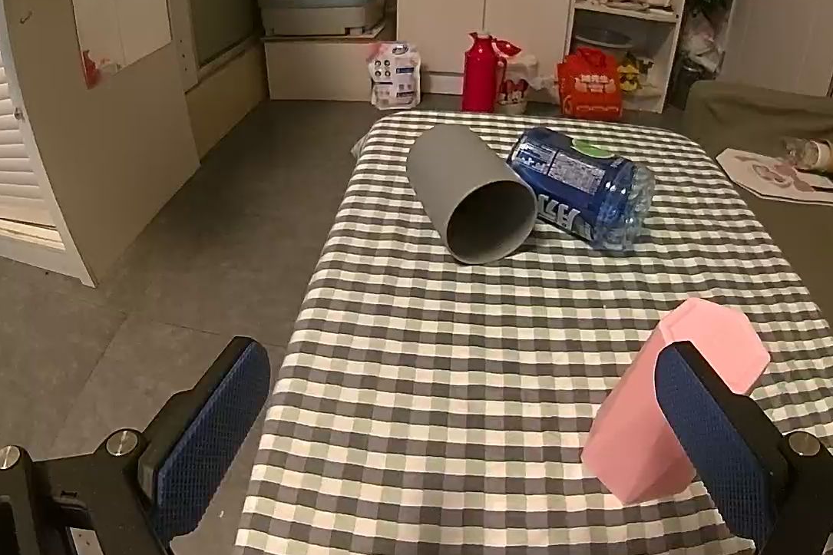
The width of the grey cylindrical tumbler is 6.5 centimetres.
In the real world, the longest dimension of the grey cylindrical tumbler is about 11.1 centimetres.
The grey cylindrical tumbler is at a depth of 36.1 centimetres.
